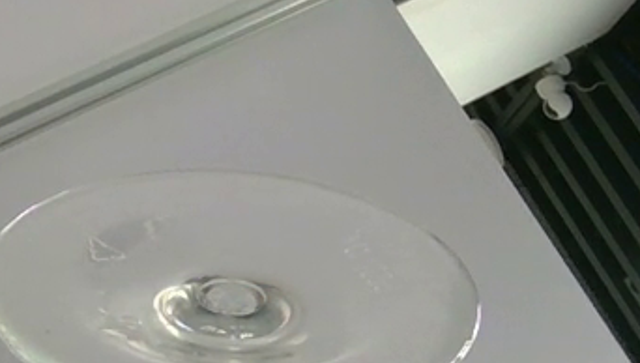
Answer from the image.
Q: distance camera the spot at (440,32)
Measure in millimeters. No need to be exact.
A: Approximately 1633 mm.
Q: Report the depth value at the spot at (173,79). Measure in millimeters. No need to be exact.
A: 846 mm.
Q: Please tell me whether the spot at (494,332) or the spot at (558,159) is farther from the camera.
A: The spot at (558,159), it's more distant.
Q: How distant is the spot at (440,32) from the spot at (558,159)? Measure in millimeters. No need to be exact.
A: Somewhere around 1391 mm.
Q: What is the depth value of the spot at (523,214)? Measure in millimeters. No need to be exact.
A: I'd say 846 mm.
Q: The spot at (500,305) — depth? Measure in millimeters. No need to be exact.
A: Roughly 805 mm.
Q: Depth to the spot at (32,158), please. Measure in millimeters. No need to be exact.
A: 795 mm, roughly.
